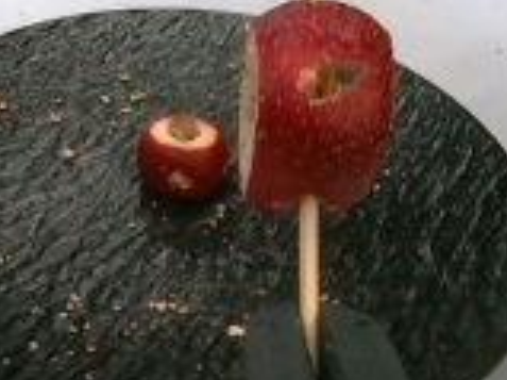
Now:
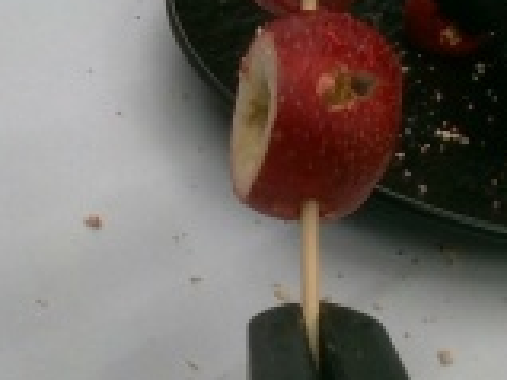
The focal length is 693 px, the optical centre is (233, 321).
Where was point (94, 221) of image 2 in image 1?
out of view
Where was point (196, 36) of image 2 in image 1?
out of view
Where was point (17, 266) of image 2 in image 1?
out of view
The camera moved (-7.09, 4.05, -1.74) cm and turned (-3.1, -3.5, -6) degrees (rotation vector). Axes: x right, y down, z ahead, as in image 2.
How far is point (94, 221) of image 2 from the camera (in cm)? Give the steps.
Same point in image 1: out of view, so can't triangulate
Depth by eye ≈ 18.3 cm
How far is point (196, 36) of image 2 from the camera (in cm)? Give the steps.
Same point in image 1: out of view, so can't triangulate
Depth by eye ≈ 20.4 cm
